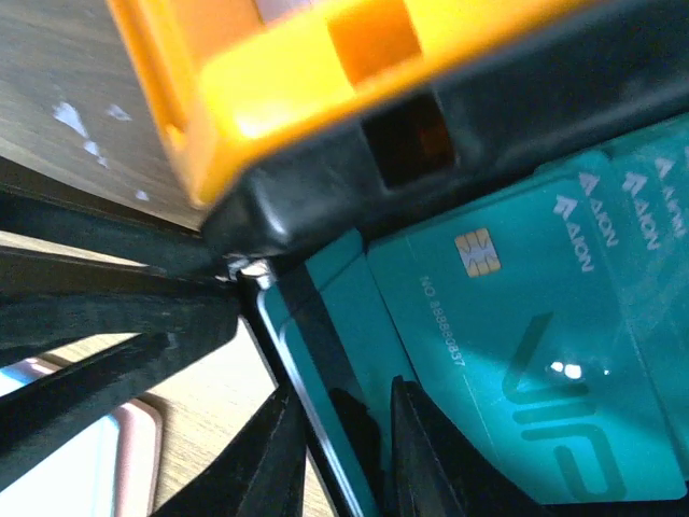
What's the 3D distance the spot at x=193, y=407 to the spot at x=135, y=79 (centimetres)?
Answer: 11.4 centimetres
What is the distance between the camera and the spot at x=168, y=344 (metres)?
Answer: 0.085 metres
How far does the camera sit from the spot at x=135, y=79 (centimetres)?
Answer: 12.9 centimetres
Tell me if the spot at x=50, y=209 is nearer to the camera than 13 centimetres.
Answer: Yes
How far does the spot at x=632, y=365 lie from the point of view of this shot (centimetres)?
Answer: 10.1 centimetres
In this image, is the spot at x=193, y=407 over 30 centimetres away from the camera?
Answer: No
